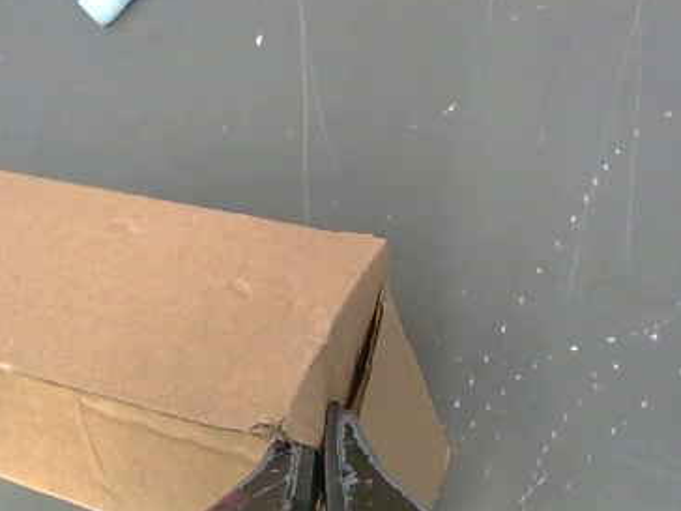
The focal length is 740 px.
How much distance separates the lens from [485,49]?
367 millimetres

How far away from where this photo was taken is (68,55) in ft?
1.43

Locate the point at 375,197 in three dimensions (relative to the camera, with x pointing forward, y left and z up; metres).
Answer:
(0.359, -0.017, 0.027)

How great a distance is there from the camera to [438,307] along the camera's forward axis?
0.34 metres

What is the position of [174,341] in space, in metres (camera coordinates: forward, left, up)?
(0.152, 0.034, -0.018)

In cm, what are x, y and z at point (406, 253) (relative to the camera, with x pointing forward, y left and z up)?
(34.7, -3.1, 0.0)

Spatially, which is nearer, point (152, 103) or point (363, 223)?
point (363, 223)

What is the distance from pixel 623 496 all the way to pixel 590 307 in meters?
0.08

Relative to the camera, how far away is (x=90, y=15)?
0.44m

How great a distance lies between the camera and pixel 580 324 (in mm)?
317

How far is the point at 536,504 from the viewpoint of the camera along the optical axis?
300 millimetres

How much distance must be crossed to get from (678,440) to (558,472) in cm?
5.0

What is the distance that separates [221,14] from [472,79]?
0.480 ft

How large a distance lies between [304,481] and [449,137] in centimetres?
27.5

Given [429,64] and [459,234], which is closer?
[459,234]

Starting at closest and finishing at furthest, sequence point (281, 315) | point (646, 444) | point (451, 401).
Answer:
point (281, 315) < point (646, 444) < point (451, 401)

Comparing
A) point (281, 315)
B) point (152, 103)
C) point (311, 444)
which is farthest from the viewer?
point (152, 103)

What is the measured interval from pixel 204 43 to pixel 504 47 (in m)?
0.16

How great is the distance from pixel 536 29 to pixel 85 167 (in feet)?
0.81

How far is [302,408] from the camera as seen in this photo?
14.1 centimetres

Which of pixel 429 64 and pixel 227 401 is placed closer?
pixel 227 401

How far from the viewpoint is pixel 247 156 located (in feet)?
1.26

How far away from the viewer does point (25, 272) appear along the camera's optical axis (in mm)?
173
